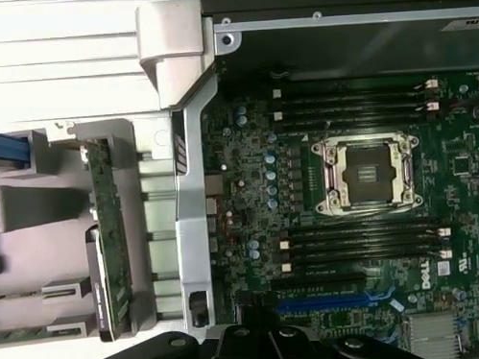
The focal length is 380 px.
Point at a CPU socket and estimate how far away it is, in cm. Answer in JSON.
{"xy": [368, 168], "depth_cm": 35.4}
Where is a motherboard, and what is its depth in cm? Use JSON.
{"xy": [362, 197], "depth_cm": 35.4}
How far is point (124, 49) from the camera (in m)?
0.370
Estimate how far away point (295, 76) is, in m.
0.343
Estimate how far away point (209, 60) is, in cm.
20.6
